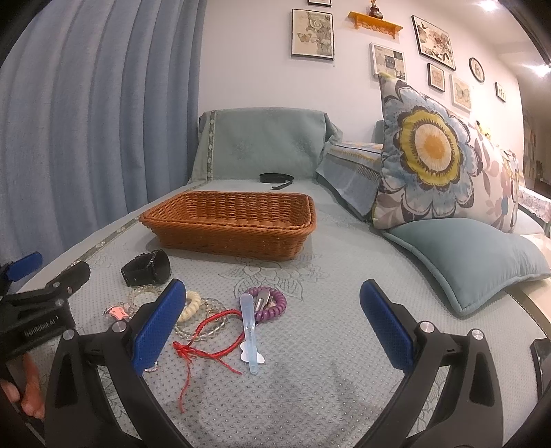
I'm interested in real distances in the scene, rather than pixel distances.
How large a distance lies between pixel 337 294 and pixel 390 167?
310 mm

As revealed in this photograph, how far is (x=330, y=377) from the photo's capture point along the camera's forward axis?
0.455 ft

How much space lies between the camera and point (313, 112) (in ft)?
3.848

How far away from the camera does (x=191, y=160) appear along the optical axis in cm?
127.8

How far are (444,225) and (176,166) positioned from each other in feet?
4.045

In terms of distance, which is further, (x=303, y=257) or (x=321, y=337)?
(x=303, y=257)

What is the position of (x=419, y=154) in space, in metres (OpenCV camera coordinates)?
(0.304, -0.144, 0.351)

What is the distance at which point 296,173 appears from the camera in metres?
1.192

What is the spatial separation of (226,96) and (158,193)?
83.7 centimetres

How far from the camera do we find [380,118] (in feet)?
4.150

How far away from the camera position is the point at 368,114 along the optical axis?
1264 mm

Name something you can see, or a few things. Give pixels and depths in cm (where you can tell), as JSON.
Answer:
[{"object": "cream coil band", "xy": [191, 305]}, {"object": "red cord bracelet", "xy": [210, 339]}, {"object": "pale blue hair clip", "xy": [250, 333], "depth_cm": 18.3}, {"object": "flowered pillow", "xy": [434, 152], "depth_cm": 33.7}, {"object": "black strap", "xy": [276, 179]}, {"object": "purple coil band", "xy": [272, 303]}]

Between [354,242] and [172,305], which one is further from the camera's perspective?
[354,242]

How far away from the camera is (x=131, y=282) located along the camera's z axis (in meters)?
0.229

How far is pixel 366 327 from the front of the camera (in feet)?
0.634

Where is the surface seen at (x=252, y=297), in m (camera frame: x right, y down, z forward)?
(-0.025, 0.082, 0.228)

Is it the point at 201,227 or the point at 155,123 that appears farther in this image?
the point at 155,123

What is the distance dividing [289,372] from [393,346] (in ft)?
0.381
